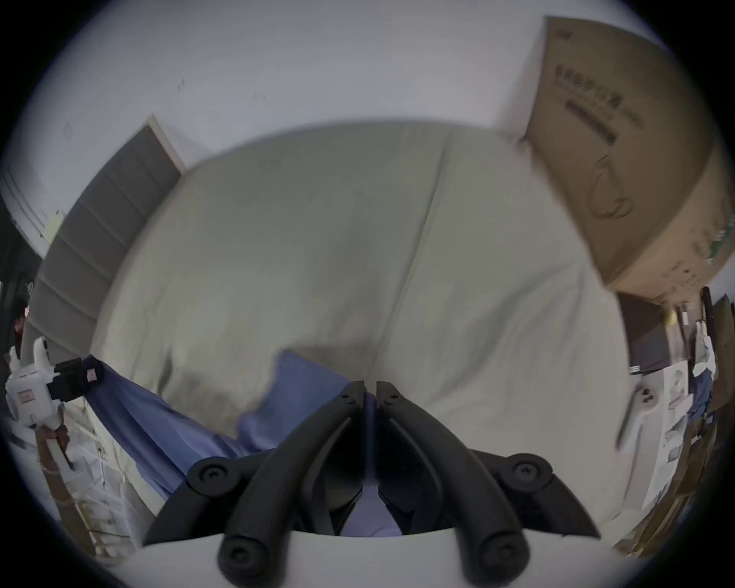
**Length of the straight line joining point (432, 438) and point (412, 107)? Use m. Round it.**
Around 0.80 m, point to point.

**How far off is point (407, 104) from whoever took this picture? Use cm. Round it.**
Depth: 51 cm.

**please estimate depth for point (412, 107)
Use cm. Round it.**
Depth: 52 cm.

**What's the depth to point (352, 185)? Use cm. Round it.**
40 cm from the camera.

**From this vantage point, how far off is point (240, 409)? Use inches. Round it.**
Close to 9 in.

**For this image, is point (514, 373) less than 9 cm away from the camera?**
nope

